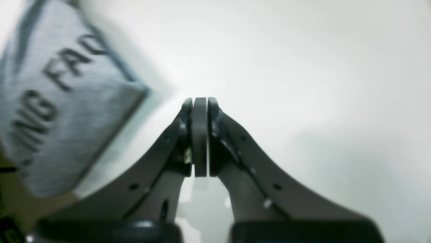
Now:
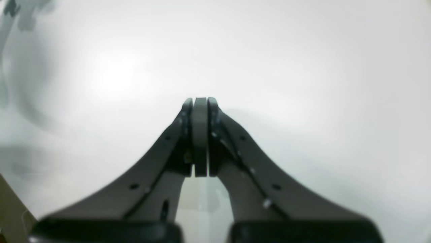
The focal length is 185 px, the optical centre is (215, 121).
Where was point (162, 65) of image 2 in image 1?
[173, 97]
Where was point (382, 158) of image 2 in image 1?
[324, 145]
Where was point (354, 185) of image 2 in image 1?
[307, 166]
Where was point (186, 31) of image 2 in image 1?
[186, 73]
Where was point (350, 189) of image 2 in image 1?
[306, 169]
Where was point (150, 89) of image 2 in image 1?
[167, 114]
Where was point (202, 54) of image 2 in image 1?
[197, 87]
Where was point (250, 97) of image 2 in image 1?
[230, 112]
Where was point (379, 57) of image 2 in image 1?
[312, 76]
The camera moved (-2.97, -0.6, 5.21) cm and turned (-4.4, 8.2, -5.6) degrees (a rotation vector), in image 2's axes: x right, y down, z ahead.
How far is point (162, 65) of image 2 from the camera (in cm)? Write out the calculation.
Match in image 1: (173, 97)
Lens distortion: small
With the camera's turn undone = (173, 97) rotated by (4.4, -8.2, 5.6) degrees = (147, 75)
Shift in x = 147 - 162 = -15 px
Pixels from centre = 147 - 215 = -68 px
Depth = (focal length * move right - pixels from centre * move ahead) / shift = (185 * (-2.97) - (-68) * 5.21) / (-15) = (-549.45 - (-354.28)) / (-15) = -195.17 / (-15) = 13.0 cm
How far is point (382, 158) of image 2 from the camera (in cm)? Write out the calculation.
Match in image 1: (324, 145)
Lens distortion: small
With the camera's turn undone = (324, 145) rotated by (4.4, -8.2, 5.6) degrees = (288, 138)
Shift in x = 288 - 382 = -94 px
Pixels from centre = 288 - 215 = 73 px
Depth = (focal length * move right - pixels from centre * move ahead) / shift = (185 * (-2.97) - 73 * 5.21) / (-94) = (-549.45 - 380.33) / (-94) = -929.78 / (-94) = 9.9 cm
